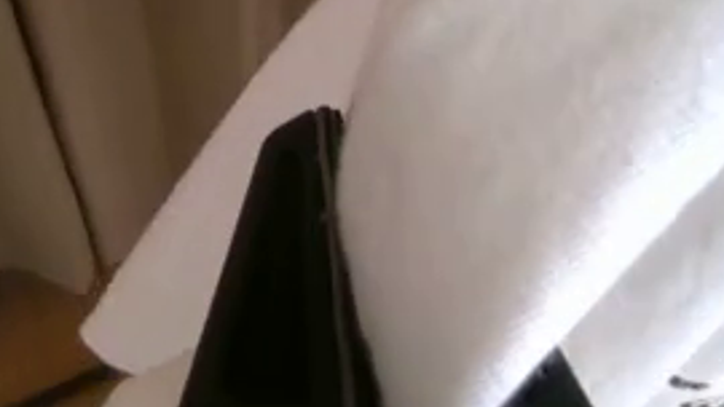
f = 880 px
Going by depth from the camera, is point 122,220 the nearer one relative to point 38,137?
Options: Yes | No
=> No
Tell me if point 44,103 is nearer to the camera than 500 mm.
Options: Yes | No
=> No
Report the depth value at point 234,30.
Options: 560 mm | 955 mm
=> 955 mm
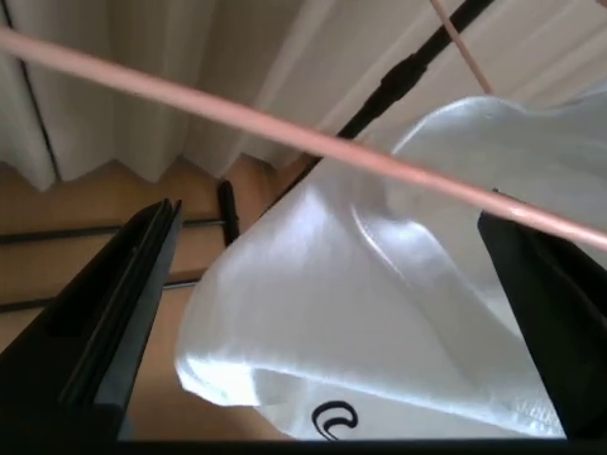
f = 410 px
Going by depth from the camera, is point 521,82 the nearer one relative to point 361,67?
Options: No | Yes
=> No
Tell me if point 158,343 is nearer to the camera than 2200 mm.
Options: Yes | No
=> Yes
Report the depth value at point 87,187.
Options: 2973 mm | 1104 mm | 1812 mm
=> 1104 mm
